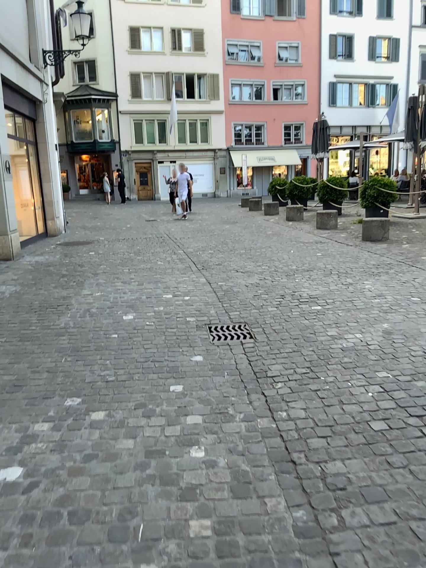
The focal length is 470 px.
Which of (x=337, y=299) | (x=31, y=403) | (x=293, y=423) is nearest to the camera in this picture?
(x=293, y=423)

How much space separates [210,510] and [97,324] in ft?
9.02

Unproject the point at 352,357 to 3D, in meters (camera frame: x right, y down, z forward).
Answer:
(1.01, 0.57, 3.38)

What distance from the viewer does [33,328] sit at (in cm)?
425

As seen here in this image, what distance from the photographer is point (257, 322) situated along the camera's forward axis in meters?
4.32

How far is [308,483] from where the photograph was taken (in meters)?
2.03

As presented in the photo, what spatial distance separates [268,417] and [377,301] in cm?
257

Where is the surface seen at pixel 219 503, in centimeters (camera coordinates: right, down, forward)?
(3, 91, 191)

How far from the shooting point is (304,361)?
3361 millimetres

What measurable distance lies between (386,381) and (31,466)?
2.09 m

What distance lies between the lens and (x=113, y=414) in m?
2.68

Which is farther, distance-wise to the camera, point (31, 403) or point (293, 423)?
point (31, 403)

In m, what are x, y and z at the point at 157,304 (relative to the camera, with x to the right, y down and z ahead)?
(-0.58, 0.28, 4.97)

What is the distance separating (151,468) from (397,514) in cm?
105

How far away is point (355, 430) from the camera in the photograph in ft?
7.93

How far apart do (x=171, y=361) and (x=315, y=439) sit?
138cm

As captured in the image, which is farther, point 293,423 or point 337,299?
point 337,299

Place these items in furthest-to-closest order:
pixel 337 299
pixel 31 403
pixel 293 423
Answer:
pixel 337 299
pixel 31 403
pixel 293 423

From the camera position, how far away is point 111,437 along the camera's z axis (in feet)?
8.00

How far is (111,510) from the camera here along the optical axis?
6.15ft

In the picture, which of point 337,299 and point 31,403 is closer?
point 31,403

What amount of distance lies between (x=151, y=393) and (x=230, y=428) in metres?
0.66

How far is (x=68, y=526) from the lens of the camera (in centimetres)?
179
